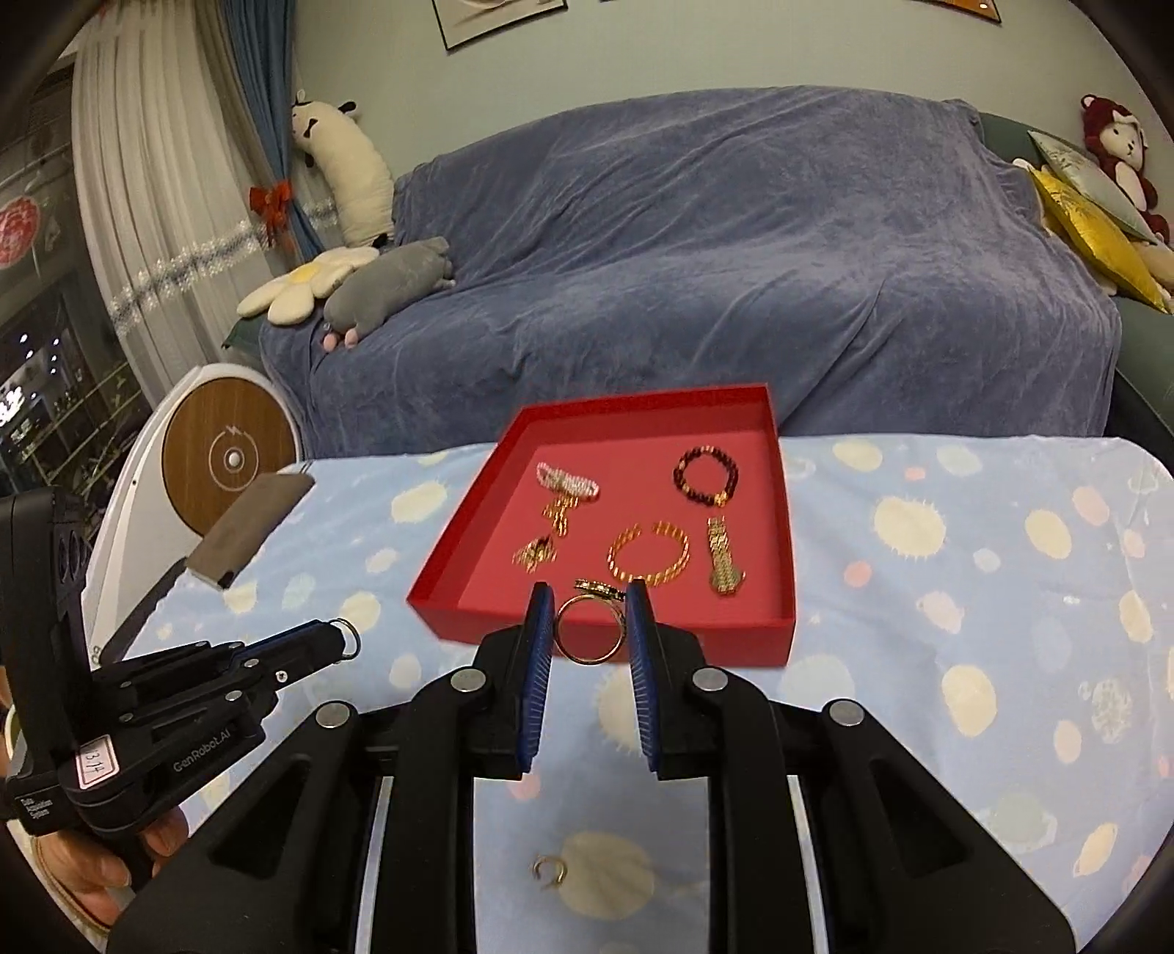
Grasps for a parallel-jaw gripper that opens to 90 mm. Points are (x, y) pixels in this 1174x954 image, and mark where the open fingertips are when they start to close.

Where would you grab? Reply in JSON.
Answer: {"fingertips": [[695, 558], [746, 550]]}

